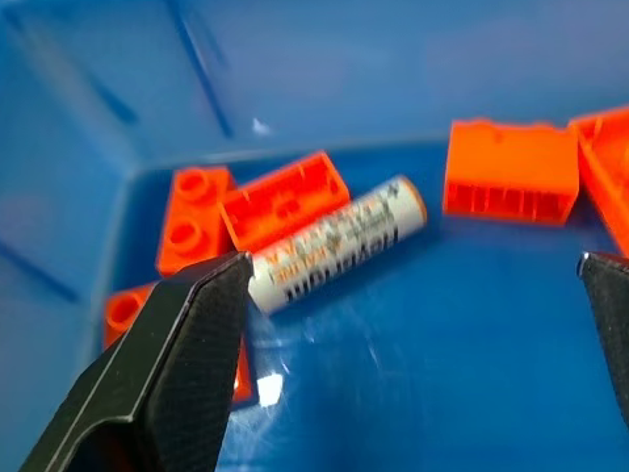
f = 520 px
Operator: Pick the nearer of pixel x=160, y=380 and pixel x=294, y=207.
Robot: Pixel x=160, y=380.
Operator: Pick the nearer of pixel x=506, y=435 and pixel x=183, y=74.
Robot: Pixel x=506, y=435.
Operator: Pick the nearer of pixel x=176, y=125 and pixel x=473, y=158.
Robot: Pixel x=473, y=158.
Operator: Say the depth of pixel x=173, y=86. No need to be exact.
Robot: 145 millimetres.
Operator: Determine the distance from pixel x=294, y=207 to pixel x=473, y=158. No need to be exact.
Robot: 49 millimetres.
